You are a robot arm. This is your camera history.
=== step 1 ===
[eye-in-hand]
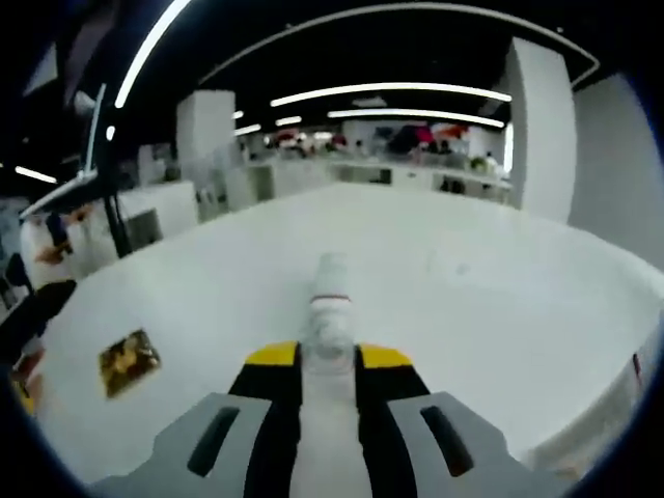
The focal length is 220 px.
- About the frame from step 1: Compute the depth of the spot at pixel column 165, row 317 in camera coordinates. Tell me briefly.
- Approximately 6.5 in.
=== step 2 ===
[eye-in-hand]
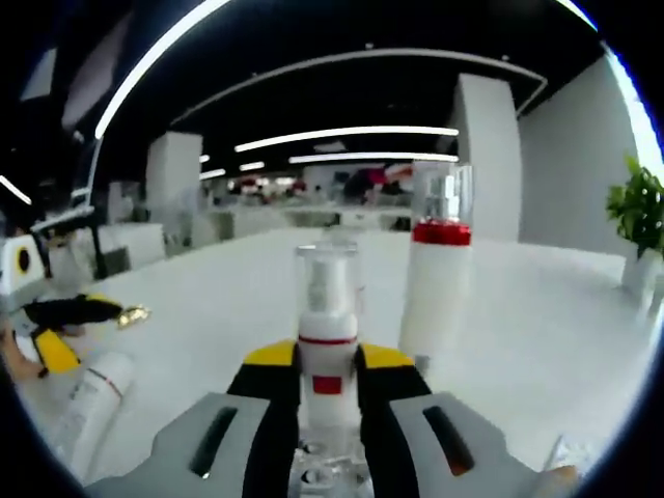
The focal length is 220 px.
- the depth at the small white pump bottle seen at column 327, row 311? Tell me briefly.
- Estimated at 3.7 in.
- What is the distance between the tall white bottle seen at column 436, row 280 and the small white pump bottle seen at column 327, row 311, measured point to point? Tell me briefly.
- My estimate is 2.7 in.
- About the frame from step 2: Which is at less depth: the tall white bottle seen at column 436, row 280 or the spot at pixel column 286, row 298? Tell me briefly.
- The tall white bottle seen at column 436, row 280 is closest.
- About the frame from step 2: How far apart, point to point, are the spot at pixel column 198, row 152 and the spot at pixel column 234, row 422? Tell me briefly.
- Straight line: 202.2 in.
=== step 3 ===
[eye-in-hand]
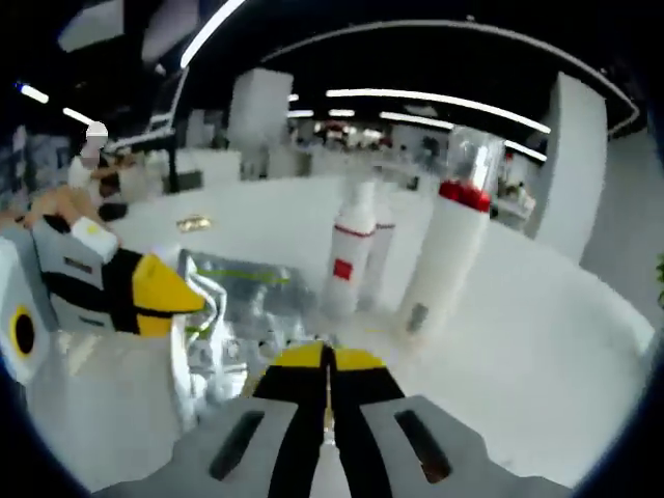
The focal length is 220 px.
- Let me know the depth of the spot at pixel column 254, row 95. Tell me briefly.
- I'd estimate 134.2 in.
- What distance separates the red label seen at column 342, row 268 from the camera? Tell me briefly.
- Maybe 6.7 in.
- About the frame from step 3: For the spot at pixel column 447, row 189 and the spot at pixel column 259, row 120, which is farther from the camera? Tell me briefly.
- My answer is the spot at pixel column 259, row 120.
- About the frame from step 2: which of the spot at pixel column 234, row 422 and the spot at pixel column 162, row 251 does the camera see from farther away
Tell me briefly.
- The spot at pixel column 162, row 251.
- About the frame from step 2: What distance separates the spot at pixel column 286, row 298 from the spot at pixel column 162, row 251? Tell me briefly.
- ~74.7 in
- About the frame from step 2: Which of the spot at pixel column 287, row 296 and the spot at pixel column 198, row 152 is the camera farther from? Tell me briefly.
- The spot at pixel column 198, row 152 is further away.
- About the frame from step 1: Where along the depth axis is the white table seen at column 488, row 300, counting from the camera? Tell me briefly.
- I'd say 7.0 in.
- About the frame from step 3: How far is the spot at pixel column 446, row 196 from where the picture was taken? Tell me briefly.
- Maybe 4.9 in.
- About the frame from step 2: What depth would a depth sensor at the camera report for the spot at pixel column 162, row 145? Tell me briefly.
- Its depth is about 120.1 in.
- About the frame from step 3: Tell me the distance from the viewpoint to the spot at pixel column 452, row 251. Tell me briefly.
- 5.0 in or so.
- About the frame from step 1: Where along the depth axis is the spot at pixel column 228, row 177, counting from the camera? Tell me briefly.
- It's 127.3 in away.
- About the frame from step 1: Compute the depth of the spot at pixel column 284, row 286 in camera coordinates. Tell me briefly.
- Maybe 8.8 in.
